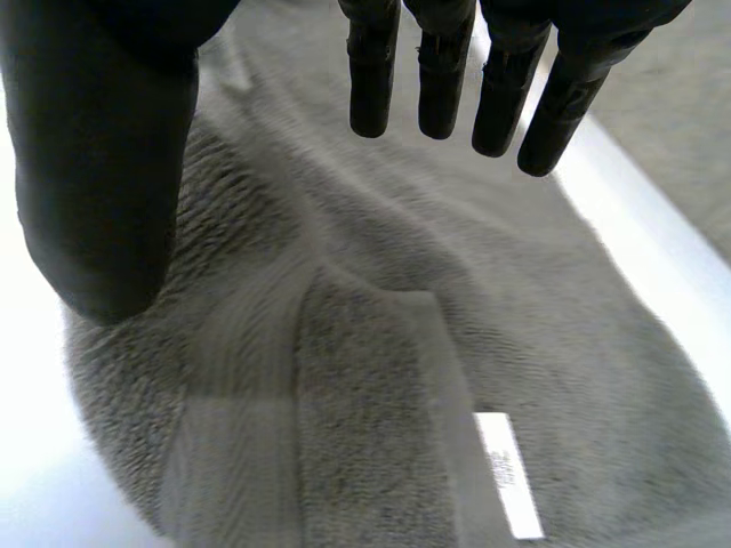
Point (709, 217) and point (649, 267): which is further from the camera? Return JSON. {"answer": "point (709, 217)"}
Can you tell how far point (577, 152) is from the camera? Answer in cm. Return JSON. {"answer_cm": 59.8}
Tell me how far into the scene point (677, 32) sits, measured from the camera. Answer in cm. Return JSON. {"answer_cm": 60.1}
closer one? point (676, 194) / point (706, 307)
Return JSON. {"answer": "point (706, 307)"}
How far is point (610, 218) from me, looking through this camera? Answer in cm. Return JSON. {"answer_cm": 52.1}
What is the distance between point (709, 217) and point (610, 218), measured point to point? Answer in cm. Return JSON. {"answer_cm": 14.9}
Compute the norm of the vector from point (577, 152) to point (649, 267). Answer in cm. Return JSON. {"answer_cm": 19.8}
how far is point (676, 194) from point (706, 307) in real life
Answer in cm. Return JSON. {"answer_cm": 20.3}
